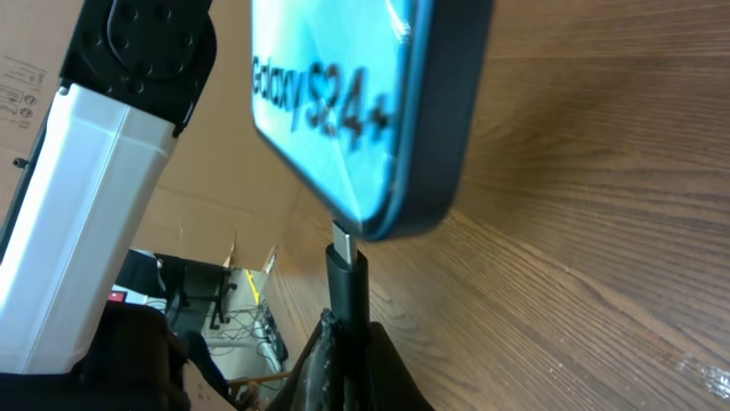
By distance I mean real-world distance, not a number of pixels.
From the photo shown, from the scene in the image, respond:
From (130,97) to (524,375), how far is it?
0.399m

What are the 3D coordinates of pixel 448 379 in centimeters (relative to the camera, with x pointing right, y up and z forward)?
(10.3, -20.8, 43.6)

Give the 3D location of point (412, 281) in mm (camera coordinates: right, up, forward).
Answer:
(72, -110, 526)

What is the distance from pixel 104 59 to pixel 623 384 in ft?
1.369

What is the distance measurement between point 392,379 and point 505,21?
566mm

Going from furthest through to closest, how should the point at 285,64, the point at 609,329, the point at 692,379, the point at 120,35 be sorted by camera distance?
the point at 609,329 > the point at 692,379 > the point at 120,35 > the point at 285,64

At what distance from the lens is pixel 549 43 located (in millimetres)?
445

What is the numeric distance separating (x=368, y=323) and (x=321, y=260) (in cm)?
68.7

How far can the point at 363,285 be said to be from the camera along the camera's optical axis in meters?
0.084

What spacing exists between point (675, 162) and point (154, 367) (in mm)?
447

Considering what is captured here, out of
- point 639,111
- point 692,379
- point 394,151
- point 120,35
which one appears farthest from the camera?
point 639,111

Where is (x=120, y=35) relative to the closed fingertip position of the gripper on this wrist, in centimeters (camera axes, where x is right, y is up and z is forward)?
(-11.2, 11.3, 7.5)

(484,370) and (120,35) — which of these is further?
(484,370)

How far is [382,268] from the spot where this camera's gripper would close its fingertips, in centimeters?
50.0

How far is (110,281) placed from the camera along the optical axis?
22.9cm

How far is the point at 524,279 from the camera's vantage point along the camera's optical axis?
0.392 meters

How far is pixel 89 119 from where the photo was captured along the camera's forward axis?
18.4 centimetres

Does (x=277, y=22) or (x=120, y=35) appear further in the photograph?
(x=120, y=35)

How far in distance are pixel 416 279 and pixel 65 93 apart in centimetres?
43.7

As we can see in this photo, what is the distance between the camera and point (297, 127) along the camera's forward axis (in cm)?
6.2

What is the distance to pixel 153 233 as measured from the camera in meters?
0.848

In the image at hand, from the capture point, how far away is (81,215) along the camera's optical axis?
0.201 m

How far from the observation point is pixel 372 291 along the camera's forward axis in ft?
1.947

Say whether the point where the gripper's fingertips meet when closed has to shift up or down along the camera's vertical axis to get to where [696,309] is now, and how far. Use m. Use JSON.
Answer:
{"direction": "down", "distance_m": 0.045}

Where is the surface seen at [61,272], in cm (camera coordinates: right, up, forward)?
(-17.2, -3.9, 21.0)

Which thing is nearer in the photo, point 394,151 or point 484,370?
point 394,151

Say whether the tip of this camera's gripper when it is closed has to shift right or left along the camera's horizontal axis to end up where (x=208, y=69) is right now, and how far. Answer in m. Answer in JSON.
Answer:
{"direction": "left", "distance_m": 0.082}
